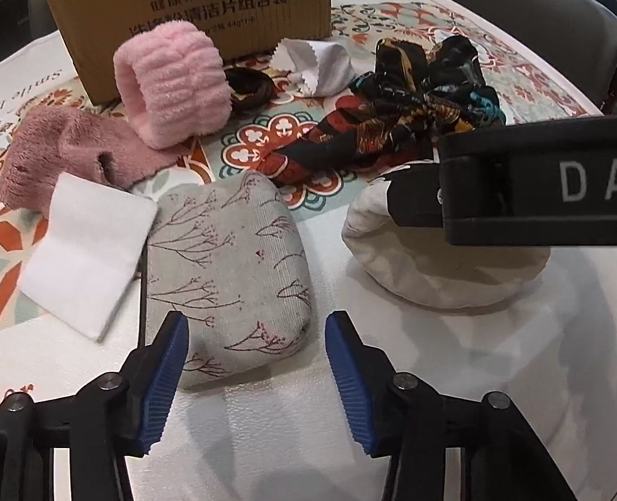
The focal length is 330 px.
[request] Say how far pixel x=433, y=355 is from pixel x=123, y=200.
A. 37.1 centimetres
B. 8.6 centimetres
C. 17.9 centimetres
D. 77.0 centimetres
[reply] C.
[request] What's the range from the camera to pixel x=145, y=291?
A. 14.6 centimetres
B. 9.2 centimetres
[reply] A.
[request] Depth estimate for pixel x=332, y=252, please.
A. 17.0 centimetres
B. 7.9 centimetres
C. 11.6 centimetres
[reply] A.
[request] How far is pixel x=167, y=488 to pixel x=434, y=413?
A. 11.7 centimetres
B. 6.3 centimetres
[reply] A.
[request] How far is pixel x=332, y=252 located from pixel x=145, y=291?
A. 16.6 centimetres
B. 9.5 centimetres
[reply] B.
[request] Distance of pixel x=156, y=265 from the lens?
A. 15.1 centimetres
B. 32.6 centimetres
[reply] A.
